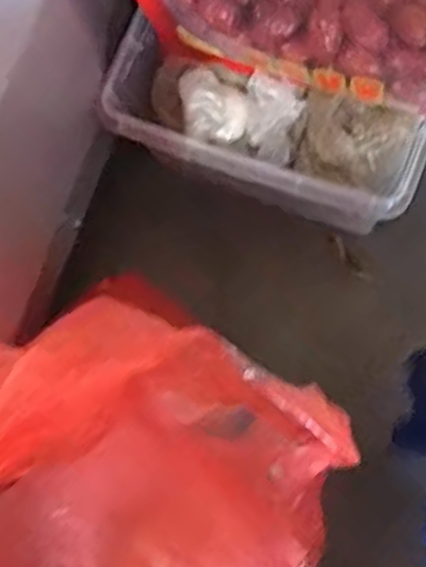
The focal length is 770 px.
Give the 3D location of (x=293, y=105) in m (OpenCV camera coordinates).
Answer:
(0.050, -0.109, 0.463)

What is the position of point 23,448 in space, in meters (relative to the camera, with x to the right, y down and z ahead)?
(-0.061, 0.053, 0.259)

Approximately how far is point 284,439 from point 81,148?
246mm

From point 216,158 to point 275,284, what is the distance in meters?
0.122

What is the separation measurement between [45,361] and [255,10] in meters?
0.253

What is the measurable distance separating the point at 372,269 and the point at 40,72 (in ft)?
0.859

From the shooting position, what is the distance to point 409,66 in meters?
0.390

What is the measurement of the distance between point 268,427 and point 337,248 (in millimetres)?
247

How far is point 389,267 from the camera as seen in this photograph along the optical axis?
547mm

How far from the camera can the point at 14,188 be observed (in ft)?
1.472

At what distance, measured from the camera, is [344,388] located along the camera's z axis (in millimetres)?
533

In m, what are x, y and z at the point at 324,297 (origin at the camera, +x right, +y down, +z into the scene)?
(0.081, 0.010, 0.544)

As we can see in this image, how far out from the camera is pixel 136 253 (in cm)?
54.5

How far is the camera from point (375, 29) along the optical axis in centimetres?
38.8

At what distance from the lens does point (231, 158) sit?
0.456 m

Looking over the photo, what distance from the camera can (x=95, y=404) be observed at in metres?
0.272

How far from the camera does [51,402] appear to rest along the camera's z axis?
0.829 ft
